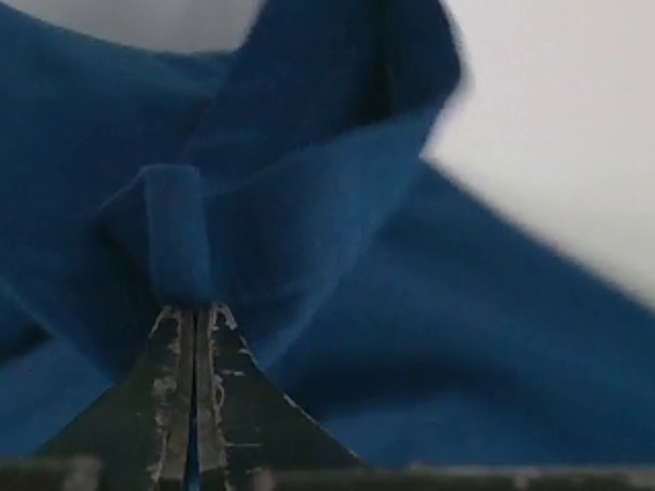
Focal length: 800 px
The depth at the spot at pixel (559, 87) is 12.9in.
The depth at the spot at pixel (228, 21) is 10.9in.
The depth at the spot at pixel (508, 286) is 12.9in.
The depth at the spot at pixel (629, 364) is 13.6in.
The depth at the spot at pixel (506, 138) is 12.7in.
